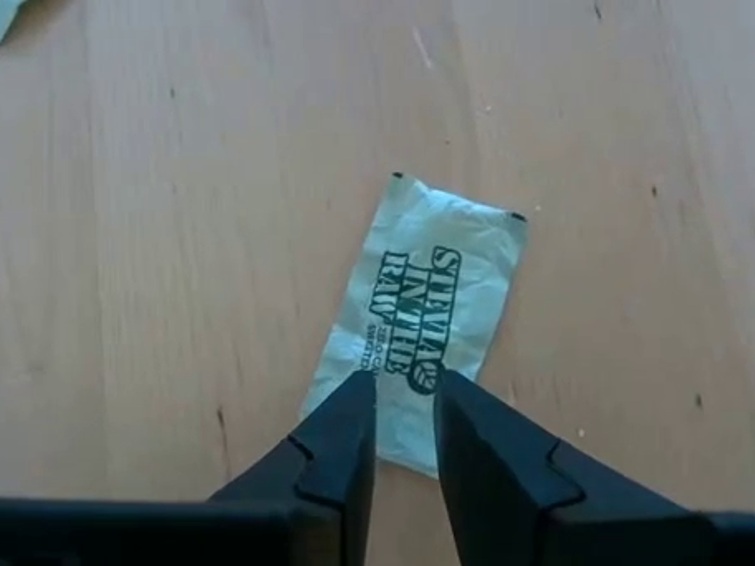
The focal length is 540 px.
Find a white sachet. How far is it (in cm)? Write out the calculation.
Location: (423, 305)
Endpoints: (345, 297), (485, 349)
Apparent size = sqrt((485 - 345)^2 + (349 - 297)^2) = 149 px
Actual size ≈ 3.3 cm
Distance = focal length * actual size / apparent size = 540 * 3.3 / 149 = 12.0 cm
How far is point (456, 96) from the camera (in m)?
0.128
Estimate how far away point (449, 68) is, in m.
0.130
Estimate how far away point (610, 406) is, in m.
0.115
